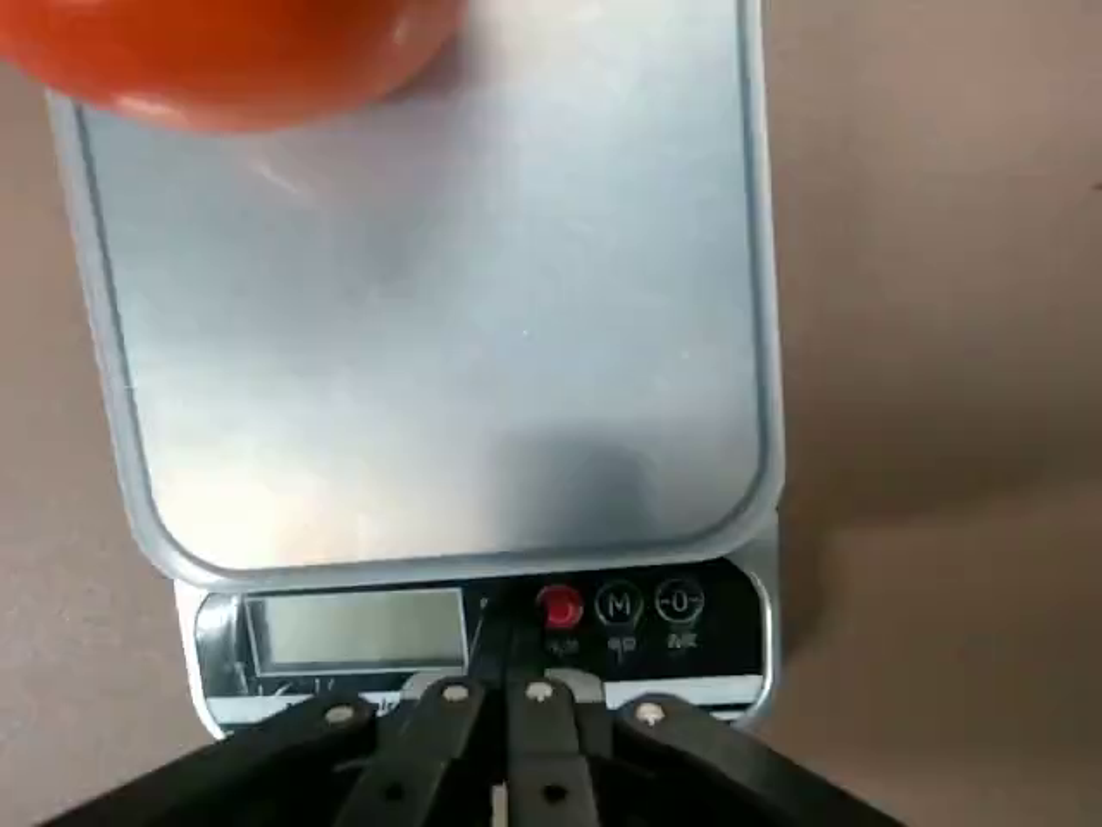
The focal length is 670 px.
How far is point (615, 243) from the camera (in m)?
0.135
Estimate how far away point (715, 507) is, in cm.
14.1
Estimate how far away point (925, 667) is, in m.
0.180
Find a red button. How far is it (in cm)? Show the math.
Pixel: (560, 609)
Edges: (560, 584), (560, 629)
Size in the image = 629 - 584 = 45 px
Physical size ≈ 1.1 cm
Depth = focal length * physical size / size in the image = 670 * 1.1 / 45 = 16.4 cm
